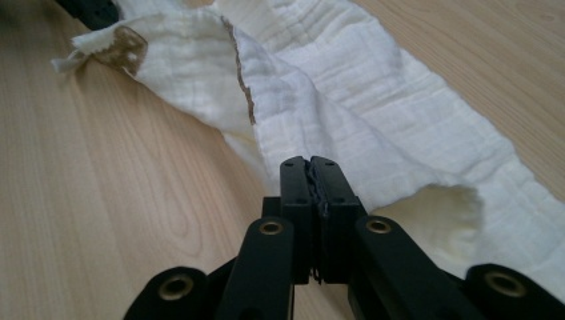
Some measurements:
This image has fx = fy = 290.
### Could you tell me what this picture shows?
A black gripper is in front of a crumpled white cloth with some brown edging, lying on a light wood-grain surface.

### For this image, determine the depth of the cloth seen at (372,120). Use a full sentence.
Relative to the camera, the cloth seen at (372,120) sits at a depth of 199 mm.

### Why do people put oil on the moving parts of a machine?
Oil reduces friction and wear so the parts move smoothly.

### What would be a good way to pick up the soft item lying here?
Pinch a raised fold gently and lift it slowly so it doesn't snag.

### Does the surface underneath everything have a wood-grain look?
Yes, it does.

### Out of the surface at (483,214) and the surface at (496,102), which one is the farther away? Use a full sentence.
Between the surface at (483,214) and the surface at (496,102), the greater distance from the camera belongs to the surface at (496,102).

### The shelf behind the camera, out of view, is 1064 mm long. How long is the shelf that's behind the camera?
1064 mm

